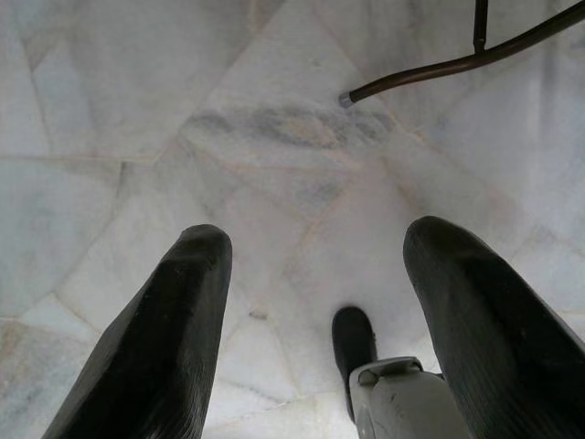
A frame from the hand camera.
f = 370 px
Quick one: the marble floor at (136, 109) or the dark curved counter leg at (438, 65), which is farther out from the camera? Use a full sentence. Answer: Of the pair the dark curved counter leg at (438, 65) and the marble floor at (136, 109), the one farther out is the marble floor.
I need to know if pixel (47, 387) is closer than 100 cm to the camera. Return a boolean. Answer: true
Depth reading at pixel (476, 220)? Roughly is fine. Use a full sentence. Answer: Pixel (476, 220) has a depth from the camera of 66 cm.
